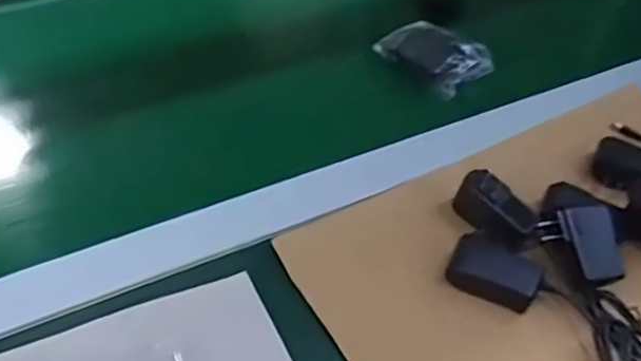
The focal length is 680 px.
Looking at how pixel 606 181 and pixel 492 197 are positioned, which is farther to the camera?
pixel 606 181

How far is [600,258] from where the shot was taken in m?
0.561

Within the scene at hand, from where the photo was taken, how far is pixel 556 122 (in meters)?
0.640

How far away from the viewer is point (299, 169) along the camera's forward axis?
2.697ft

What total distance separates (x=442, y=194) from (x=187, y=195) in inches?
12.93

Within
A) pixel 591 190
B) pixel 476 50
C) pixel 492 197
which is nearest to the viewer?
pixel 492 197

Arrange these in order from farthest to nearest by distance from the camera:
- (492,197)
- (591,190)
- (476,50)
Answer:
(476,50), (591,190), (492,197)

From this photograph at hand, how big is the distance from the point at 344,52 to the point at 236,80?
0.127 metres

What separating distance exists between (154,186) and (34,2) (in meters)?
0.257

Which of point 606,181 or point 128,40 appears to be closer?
point 606,181

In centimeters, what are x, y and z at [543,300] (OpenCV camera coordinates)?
(18.6, 10.0, 57.9)

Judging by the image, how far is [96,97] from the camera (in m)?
0.810

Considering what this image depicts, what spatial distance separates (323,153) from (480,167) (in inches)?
9.62

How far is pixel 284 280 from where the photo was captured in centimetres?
56.3

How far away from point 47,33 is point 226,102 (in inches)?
9.05

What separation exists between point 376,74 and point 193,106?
0.708 feet

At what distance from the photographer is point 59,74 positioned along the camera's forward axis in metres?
0.808

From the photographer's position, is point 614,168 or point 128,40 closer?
point 614,168

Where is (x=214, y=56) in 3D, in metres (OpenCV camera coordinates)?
(-0.122, -0.142, 0.777)

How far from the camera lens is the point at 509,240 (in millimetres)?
597

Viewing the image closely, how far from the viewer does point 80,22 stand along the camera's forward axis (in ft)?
2.611

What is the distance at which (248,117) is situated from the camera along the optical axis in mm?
797

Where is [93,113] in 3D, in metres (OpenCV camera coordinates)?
(-0.275, -0.081, 0.814)
